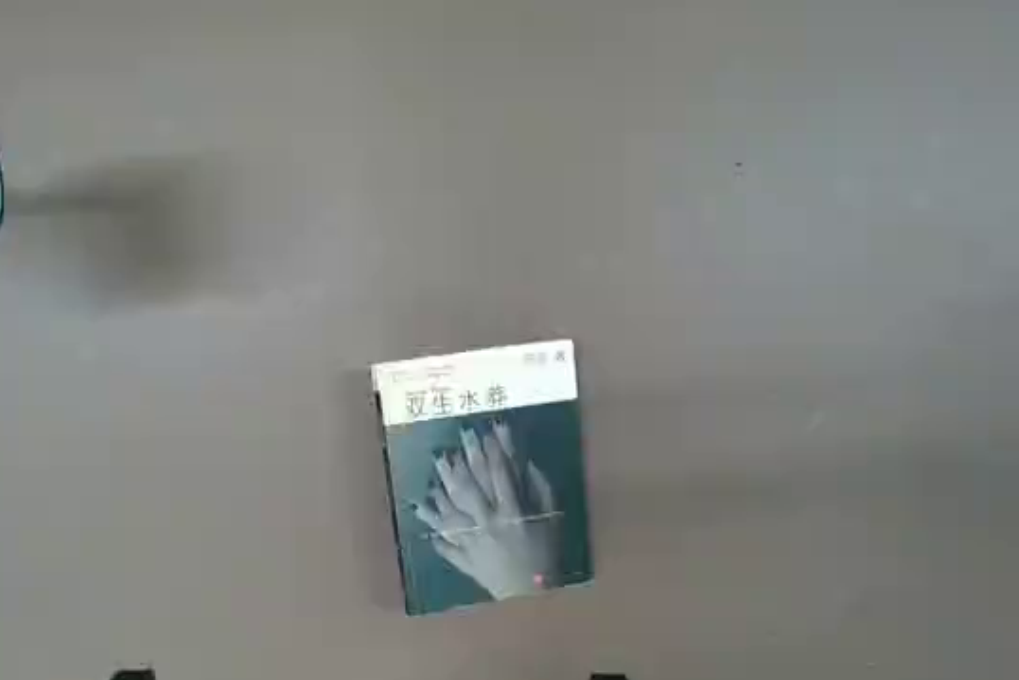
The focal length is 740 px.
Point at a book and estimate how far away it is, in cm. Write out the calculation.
Location: (482, 425)
Edge pixels: (471, 350), (504, 598)
Size in pixels = √((504 − 471)² + (598 − 350)²) = 250 px
Physical size ≈ 20.9 cm
Depth = focal length × physical size / size in pixels = 740 × 20.9 / 250 = 61.9 cm
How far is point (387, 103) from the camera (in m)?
0.58
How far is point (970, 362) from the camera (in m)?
0.61
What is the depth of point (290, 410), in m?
0.63
